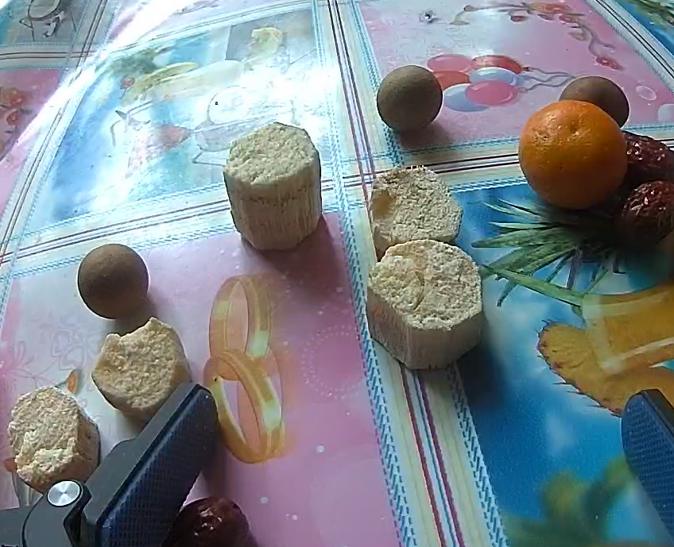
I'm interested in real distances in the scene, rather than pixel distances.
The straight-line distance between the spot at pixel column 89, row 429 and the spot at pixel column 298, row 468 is 6 cm.
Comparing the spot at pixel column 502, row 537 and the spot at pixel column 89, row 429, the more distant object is the spot at pixel column 89, row 429.
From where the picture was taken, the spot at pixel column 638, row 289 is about 12 cm away.
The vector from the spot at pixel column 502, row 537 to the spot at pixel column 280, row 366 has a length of 7 cm.
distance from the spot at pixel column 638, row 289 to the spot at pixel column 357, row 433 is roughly 9 cm
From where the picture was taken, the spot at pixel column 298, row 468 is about 11 cm away.
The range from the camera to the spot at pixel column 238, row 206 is 13 cm.
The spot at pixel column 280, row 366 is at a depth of 12 cm.
